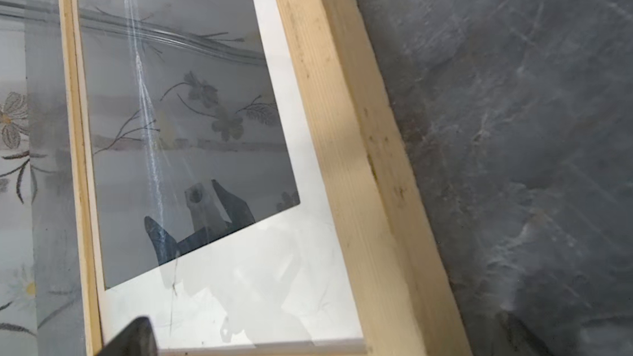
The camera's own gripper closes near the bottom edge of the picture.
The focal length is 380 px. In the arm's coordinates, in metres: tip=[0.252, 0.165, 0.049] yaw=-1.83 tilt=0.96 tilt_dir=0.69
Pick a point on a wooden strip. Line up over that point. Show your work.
Wooden strip: at (417, 340)
Going straight down, the gripper lands at: (375, 312)
Error right in the picture ≈ 0.013 m
Error up in the picture ≈ -0.003 m
Picture right, in the arm's axes = (cos(yaw), sin(yaw)) = (cos(-1.83), sin(-1.83)) = (-0.256, -0.967)
Picture up, in the arm's axes = (-sin(yaw), cos(yaw)) = (0.967, -0.256)
Move = error right × picture right + error up × picture up = 0.013 × (-0.256, -0.967) + (-0.003) × (0.967, -0.256) = (-0.006, -0.012) m
Goal = tip + move = (0.252, 0.165) + (-0.006, -0.012) = (0.246, 0.153) m
Distance to move = √((-0.006)² + (-0.012)²) = 0.013 m
Already lined up (within 0.02 m)? 0.013 < 0.02, so yes
